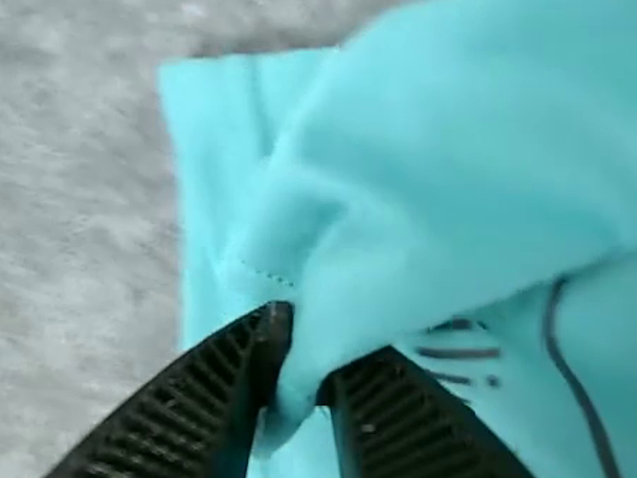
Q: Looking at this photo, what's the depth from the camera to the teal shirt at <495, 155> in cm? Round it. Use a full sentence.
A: The scene depth at the teal shirt at <495, 155> is 12 centimetres.
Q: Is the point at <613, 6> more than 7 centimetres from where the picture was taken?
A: yes
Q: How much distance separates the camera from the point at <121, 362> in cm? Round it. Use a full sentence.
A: The distance between the lens and the point at <121, 362> is 15 centimetres.
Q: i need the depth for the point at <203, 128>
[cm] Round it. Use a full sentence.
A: In camera coordinates, the point at <203, 128> has a depth of 13 centimetres.
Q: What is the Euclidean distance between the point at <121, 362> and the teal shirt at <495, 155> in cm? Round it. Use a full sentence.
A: Measured in 3D, the distance from the point at <121, 362> to the teal shirt at <495, 155> is 9 centimetres.
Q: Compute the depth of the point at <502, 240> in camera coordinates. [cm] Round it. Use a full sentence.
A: From the viewpoint of this photo, the point at <502, 240> is 12 centimetres away.
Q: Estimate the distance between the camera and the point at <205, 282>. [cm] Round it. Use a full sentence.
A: The scene depth at the point at <205, 282> is 14 centimetres.
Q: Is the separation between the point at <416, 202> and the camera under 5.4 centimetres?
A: no
